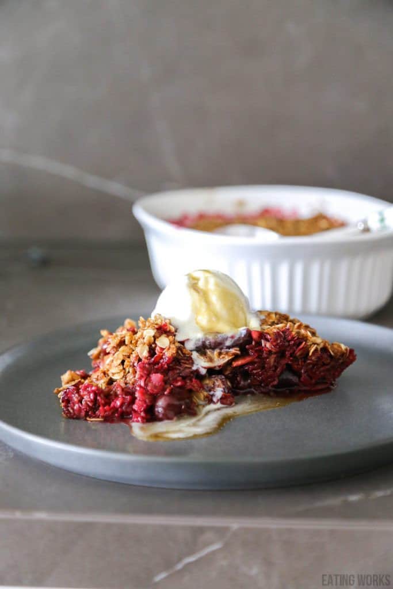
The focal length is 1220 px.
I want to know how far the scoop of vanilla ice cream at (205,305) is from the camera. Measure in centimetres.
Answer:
59.9
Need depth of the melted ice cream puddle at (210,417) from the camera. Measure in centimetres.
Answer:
56.8
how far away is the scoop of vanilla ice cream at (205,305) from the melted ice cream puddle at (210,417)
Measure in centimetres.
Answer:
6.1
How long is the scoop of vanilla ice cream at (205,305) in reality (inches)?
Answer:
1.9
